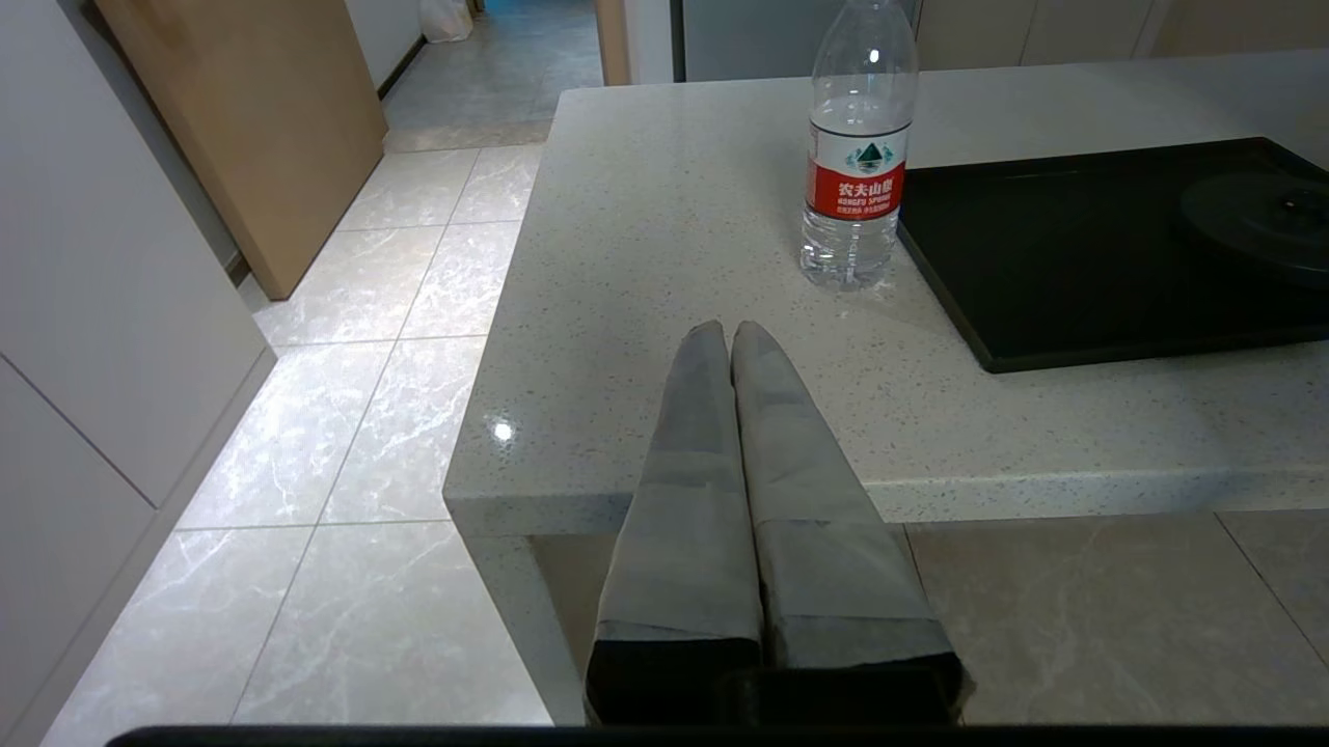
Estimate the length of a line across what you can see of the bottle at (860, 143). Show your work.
Physical size ≈ 6.0 cm
Endpoints: (810, 140), (905, 147)
Size in pixels = √((905 − 810)² + (147 − 140)²) = 95 px
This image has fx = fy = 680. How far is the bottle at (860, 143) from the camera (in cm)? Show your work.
Depth = focal length × physical size / size in pixels = 680 × 6.0 / 95 = 42.9 cm
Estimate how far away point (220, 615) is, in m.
1.336
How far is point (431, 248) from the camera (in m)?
2.392
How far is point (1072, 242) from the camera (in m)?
0.529
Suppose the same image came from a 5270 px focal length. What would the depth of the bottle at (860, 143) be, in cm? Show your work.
Depth = focal length × physical size / size in pixels = 5270 × 6.0 / 95 = 332.8 cm
